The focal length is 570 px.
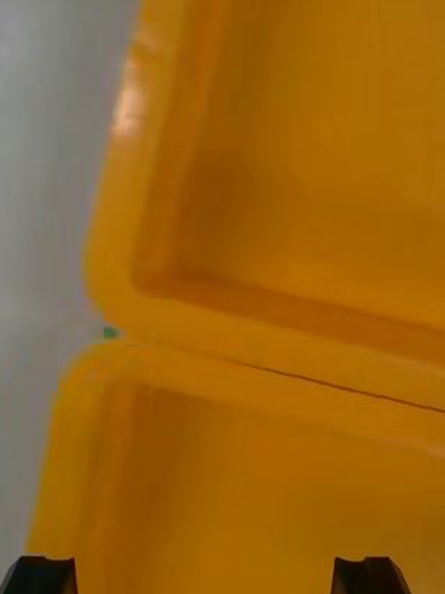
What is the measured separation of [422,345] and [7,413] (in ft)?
0.612

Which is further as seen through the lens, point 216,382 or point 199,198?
point 199,198

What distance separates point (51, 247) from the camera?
25.5 cm

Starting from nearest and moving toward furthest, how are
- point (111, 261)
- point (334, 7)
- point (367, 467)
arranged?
point (111, 261)
point (334, 7)
point (367, 467)

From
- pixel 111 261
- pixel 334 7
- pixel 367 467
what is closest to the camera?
pixel 111 261

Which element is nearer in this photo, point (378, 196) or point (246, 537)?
point (378, 196)

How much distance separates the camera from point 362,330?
0.710ft

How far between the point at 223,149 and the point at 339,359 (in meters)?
0.108

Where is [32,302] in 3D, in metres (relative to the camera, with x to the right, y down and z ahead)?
(-0.087, 0.002, 0.258)

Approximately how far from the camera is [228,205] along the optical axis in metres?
0.248

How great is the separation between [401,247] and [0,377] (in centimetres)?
19.0

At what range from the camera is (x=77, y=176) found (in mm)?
251

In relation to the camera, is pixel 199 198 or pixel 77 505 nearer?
pixel 77 505

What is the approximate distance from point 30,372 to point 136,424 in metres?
0.055

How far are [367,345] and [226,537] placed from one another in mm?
129

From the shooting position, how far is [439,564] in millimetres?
262

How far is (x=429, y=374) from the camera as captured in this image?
18.8cm

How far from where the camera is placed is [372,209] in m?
0.245

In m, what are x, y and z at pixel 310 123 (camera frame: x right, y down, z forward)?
(0.037, -0.074, 0.242)

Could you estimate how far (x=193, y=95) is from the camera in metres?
0.239

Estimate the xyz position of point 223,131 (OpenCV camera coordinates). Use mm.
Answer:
(1, -71, 245)

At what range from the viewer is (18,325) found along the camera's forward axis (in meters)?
0.259
